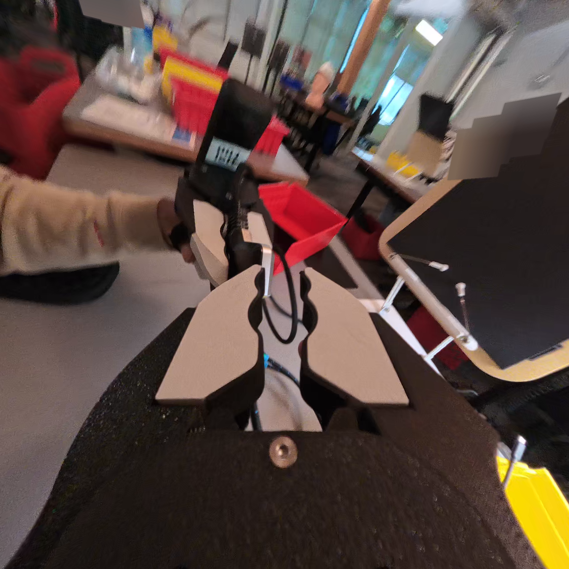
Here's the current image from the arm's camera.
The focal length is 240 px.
In terms of distance from the camera, by what margin does the spot at 186,36 exceed the spot at 220,135?
A) 16.540 m
B) 5.779 m
C) 9.777 m
D) 3.416 m
D
In terms of distance from the camera, by what margin does the spot at 27,479 exceed the spot at 258,380?
A) 0.069 m
B) 0.149 m
B
In terms of distance from the camera, by what margin does the spot at 333,100 exceed the spot at 105,189?
A) 2.866 m
B) 4.887 m
C) 8.332 m
D) 14.207 m
A
Are the camera and the spot at 349,235 separated by more than 4.7 m?
A) Yes
B) No
B
What is the Euclidean distance between the spot at 258,380 and the spot at 220,135?
A) 0.144 m
B) 0.228 m
B
